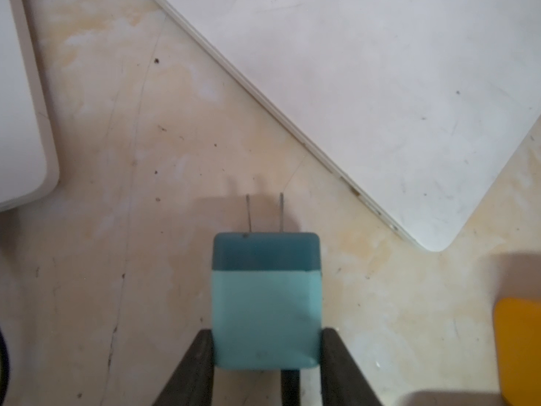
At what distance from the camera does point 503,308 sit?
124mm

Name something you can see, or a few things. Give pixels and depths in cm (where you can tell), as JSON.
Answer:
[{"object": "teal laptop charger", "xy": [266, 302], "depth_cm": 8.8}, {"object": "black cable", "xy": [291, 397]}]

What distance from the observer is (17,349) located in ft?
0.329

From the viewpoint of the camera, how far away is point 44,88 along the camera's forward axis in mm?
118

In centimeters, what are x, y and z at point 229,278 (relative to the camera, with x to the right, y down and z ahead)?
(-1.5, 2.5, 8.9)

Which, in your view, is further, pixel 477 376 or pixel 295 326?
pixel 477 376

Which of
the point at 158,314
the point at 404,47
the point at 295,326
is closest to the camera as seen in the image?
the point at 295,326

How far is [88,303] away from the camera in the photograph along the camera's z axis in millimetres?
106

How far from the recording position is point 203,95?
127 millimetres

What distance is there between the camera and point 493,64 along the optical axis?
0.133 metres

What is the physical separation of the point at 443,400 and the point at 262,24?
0.619 feet

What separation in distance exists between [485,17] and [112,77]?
200 millimetres

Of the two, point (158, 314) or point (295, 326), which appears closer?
point (295, 326)

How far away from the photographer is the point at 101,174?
4.52 inches

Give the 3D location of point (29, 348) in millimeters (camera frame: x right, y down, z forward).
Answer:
(-101, 57, 101)

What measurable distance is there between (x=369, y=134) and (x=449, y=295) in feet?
0.279

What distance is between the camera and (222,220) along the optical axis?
11.8 cm

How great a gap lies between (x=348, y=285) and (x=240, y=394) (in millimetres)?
66
